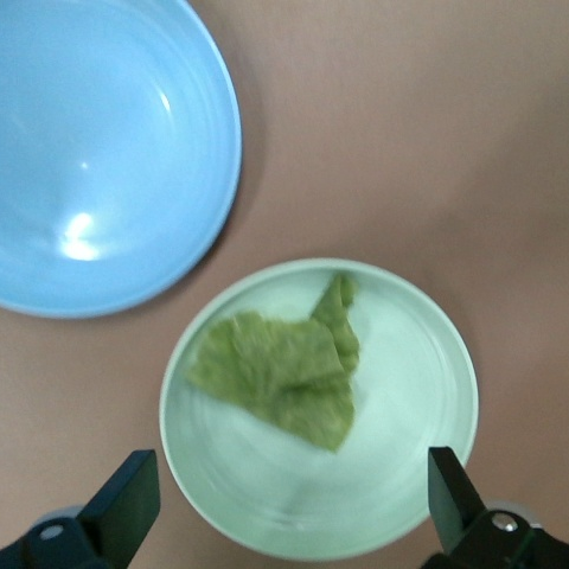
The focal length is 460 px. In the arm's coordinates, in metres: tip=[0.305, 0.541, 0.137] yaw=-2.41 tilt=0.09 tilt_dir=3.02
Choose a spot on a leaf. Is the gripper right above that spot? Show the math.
Leaf: pixel (285, 381)
Going straight down, the gripper lands at: (292, 348)
Error right in the image ≈ -0.005 m
Error up in the image ≈ -0.019 m
Image right, in the arm's axes = (cos(yaw), sin(yaw)) = (cos(-2.41), sin(-2.41)) = (-0.744, -0.668)
Image up, in the arm's axes = (-sin(yaw), cos(yaw)) = (0.668, -0.744)
Move = error right × image right + error up × image up = -0.005 × (-0.744, -0.668) + (-0.019) × (0.668, -0.744) = (-0.009, 0.017) m
Target = tip + move = (0.305, 0.541) + (-0.009, 0.017) = (0.296, 0.558) m
Distance to move = √((-0.009)² + 0.017²) = 0.019 m
Lined up (within 0.02 m)? 0.019 < 0.02, so yes
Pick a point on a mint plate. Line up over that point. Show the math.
Mint plate: pixel (423, 397)
Going straight down, the gripper lands at: (292, 348)
Error right in the image ≈ 0.086 m
Error up in the image ≈ -0.041 m
Image right, in the arm's axes = (cos(yaw), sin(yaw)) = (cos(-2.41), sin(-2.41)) = (-0.744, -0.668)
Image up, in the arm's axes = (-sin(yaw), cos(yaw)) = (0.668, -0.744)
Move = error right × image right + error up × image up = 0.086 × (-0.744, -0.668) + (-0.041) × (0.668, -0.744) = (-0.091, -0.027) m
Target = tip + move = (0.305, 0.541) + (-0.091, -0.027) = (0.214, 0.514) m
Distance to move = √((-0.091)² + (-0.027)²) = 0.095 m
Lined up already (within 0.02 m)? 0.095 ≥ 0.02, so no
